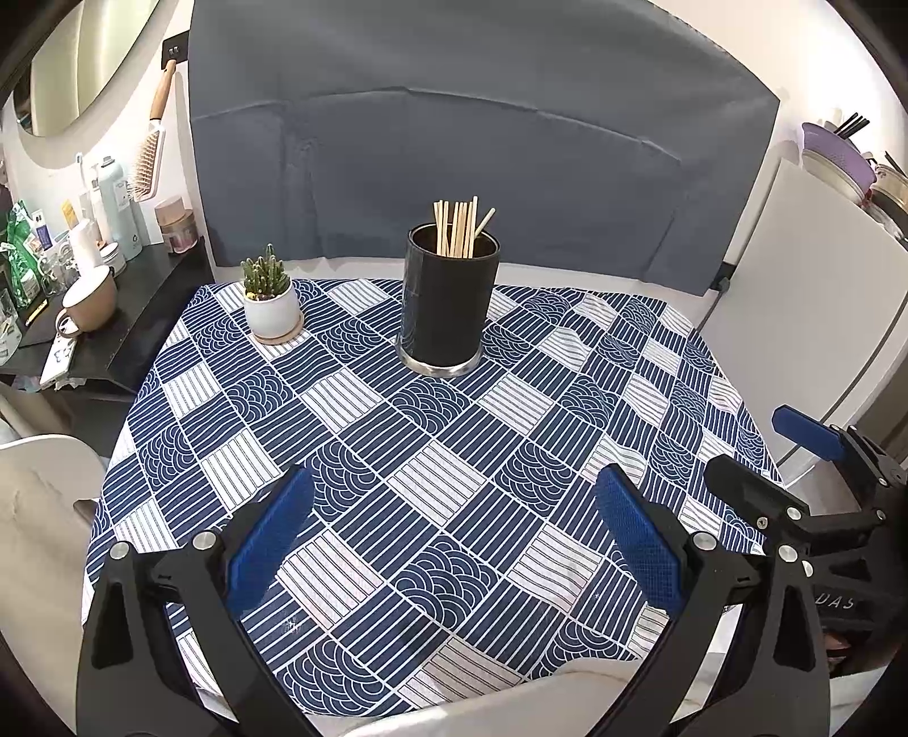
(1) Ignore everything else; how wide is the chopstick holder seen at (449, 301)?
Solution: Approximately 0.099 m.
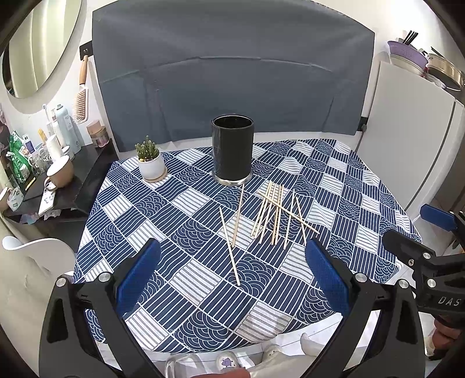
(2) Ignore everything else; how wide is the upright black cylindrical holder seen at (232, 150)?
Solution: Approximately 0.097 m.
